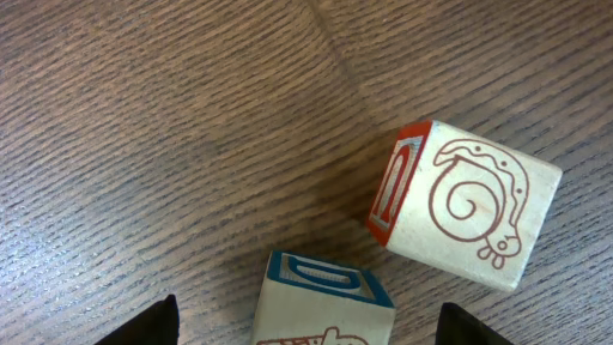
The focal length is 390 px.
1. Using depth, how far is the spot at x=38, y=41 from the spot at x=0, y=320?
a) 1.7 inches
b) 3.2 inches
b
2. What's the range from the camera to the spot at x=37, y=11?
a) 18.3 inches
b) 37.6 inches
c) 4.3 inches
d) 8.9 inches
c
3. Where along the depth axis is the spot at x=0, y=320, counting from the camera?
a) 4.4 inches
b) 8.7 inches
a
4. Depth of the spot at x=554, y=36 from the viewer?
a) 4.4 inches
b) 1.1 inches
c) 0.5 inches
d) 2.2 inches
a
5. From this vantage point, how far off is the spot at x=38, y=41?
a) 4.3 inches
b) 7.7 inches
a
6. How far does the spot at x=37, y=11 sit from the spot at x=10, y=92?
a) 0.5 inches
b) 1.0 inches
b
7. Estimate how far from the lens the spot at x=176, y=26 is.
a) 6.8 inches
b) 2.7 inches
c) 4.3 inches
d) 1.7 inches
c
